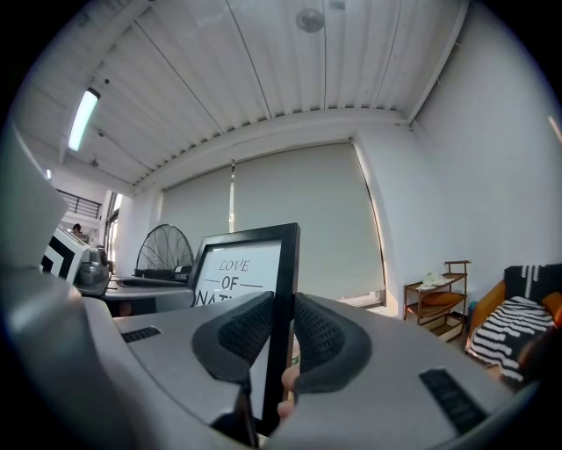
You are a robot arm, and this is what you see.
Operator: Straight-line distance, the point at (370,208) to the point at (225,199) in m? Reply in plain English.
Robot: The distance is about 2.10 metres.
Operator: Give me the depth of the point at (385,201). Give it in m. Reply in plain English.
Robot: Somewhere near 1.30 metres.
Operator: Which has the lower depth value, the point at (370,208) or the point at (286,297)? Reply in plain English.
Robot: The point at (286,297) is in front.
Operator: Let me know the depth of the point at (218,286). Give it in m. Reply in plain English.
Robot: It's 0.14 metres away.
